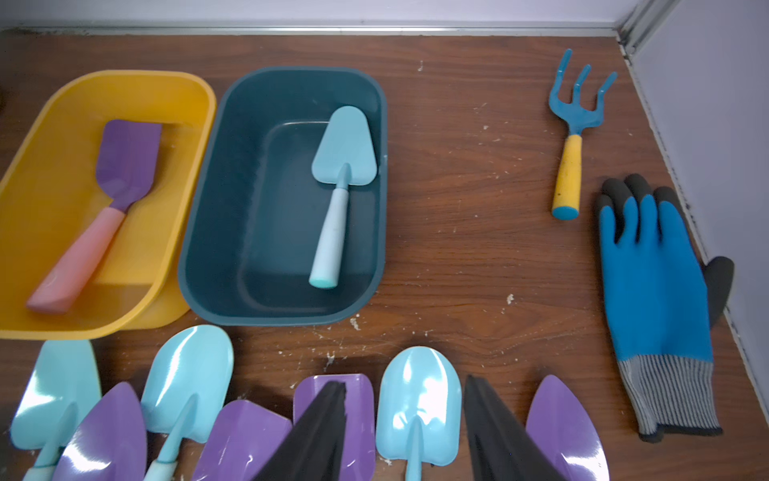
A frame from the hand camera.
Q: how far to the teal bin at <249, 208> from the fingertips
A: 27.8 cm.
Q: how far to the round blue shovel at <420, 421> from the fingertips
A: 17.3 cm.
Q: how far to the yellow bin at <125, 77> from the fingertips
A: 40.1 cm.
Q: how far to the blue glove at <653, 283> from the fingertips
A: 32.8 cm.
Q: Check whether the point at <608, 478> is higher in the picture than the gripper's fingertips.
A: No.
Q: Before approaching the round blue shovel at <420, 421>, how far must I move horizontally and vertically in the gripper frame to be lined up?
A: Right 1.7 cm; down 15.0 cm.
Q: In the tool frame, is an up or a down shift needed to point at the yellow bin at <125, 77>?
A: Up.
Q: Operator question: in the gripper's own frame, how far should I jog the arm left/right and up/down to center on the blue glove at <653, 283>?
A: Right 26.6 cm; down 7.6 cm.
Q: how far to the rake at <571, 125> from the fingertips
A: 39.4 cm.
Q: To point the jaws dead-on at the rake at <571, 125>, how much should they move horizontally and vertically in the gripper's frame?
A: Right 22.4 cm; up 5.7 cm.
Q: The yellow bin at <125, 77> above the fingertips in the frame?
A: Yes.
